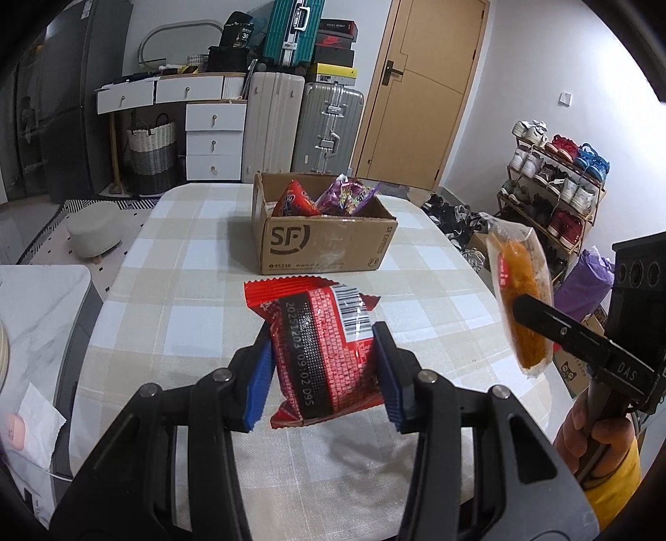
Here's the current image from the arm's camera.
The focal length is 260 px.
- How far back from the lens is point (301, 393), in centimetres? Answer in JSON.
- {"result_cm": 9}
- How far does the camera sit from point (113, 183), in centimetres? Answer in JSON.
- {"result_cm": 169}
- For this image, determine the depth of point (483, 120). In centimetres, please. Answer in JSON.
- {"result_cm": 204}
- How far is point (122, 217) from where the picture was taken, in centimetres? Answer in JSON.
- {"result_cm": 139}
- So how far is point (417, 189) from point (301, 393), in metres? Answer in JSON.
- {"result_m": 2.94}
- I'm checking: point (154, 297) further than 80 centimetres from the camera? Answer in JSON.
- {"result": false}
